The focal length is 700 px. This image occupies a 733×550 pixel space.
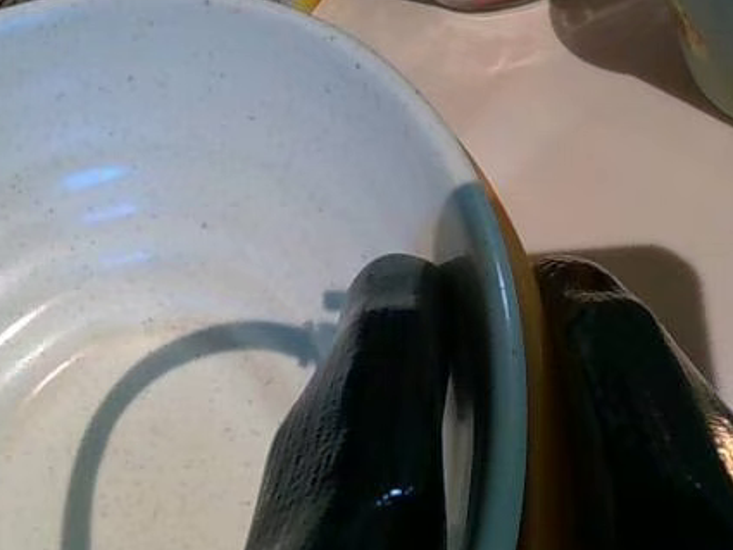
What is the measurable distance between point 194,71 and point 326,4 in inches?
6.20

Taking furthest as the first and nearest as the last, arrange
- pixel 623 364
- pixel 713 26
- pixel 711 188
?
1. pixel 711 188
2. pixel 713 26
3. pixel 623 364

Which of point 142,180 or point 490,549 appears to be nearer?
point 490,549

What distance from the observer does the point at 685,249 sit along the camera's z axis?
14.7 cm

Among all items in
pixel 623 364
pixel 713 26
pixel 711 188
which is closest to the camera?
pixel 623 364

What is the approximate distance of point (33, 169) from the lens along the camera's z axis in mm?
161

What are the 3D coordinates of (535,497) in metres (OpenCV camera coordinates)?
(0.017, 0.022, 0.070)

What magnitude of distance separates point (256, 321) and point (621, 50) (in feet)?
0.399

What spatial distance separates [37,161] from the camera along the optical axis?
6.32 inches

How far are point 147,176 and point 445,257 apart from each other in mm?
88

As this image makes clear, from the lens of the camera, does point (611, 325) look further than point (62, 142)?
No

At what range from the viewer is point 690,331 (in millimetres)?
139

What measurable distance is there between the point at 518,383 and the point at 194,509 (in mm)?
89

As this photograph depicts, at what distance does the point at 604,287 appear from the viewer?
3.20 inches

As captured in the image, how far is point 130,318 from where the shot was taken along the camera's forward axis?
0.164 metres

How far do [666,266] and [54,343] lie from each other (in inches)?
5.49

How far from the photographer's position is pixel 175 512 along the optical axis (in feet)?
0.466

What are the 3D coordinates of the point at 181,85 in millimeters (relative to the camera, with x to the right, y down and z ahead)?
(-38, -40, 145)

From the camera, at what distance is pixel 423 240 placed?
0.109 meters

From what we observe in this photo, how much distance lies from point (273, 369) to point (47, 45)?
3.24 inches

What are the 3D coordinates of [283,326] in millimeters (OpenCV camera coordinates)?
(-17, 11, 148)

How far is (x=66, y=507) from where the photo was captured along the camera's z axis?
150 mm

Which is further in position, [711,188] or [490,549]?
[711,188]
